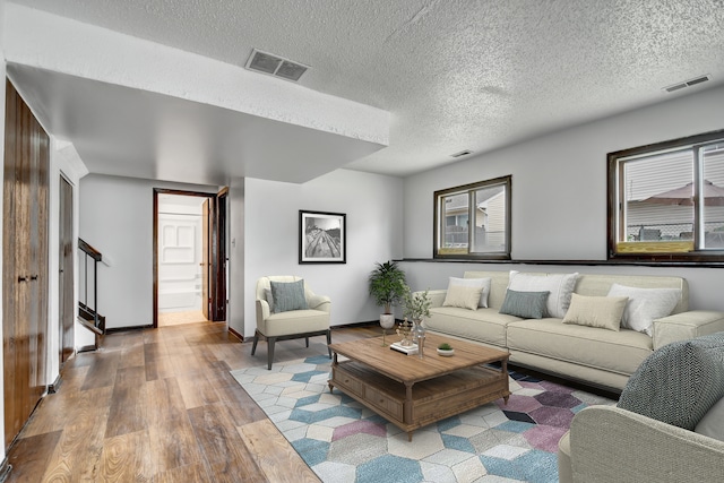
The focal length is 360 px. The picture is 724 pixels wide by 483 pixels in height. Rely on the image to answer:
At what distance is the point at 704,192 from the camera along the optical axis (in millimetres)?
3182

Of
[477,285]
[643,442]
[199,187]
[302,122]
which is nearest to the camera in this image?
[643,442]

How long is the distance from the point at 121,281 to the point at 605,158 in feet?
21.3

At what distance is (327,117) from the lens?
3.13 metres

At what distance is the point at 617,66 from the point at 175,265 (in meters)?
8.16

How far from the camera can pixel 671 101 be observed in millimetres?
3279

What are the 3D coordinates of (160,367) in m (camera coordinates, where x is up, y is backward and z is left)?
(-1.29, -3.72, 2.08)

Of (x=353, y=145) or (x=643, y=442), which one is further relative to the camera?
(x=353, y=145)

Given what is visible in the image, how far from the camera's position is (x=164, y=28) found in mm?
2191

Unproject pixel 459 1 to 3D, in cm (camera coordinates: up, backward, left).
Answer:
(131, -198, -54)

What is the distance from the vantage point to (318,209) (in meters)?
5.61

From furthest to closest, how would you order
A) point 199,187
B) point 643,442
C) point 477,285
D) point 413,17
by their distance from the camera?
point 199,187
point 477,285
point 413,17
point 643,442

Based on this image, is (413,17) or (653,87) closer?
(413,17)

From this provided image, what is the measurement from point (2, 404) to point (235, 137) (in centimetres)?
239

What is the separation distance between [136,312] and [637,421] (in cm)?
618

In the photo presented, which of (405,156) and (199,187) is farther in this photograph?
(199,187)

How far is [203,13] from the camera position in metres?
2.05

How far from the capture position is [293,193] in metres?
5.37

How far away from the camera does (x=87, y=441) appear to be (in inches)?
88.1

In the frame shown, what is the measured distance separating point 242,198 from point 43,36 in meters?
3.05

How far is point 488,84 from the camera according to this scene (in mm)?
2984

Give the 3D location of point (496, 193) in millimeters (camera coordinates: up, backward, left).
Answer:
(664, -5043, -1873)

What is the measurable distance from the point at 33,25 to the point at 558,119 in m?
4.26
